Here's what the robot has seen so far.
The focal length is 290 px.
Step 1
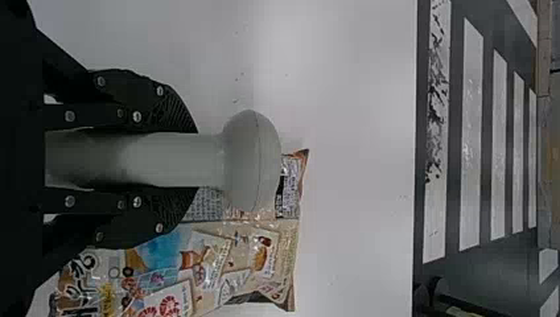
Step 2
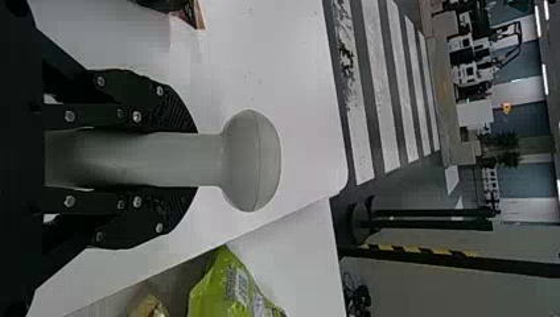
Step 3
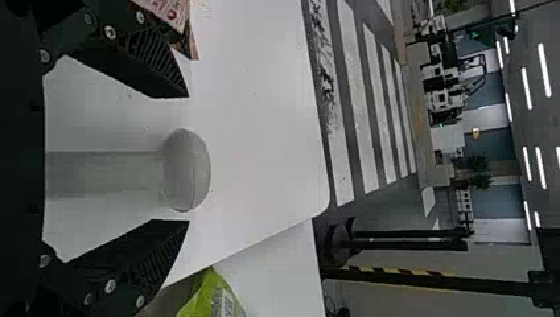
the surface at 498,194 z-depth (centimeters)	1216.7
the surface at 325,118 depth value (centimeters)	245.2
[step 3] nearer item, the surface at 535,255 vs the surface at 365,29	surface at 535,255
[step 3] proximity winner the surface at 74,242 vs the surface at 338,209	surface at 74,242
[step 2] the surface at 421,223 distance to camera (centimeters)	195.7
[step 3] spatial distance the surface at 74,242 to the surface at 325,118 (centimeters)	232.8
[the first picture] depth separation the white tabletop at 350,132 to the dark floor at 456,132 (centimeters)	219.1
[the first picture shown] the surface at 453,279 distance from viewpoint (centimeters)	255.2
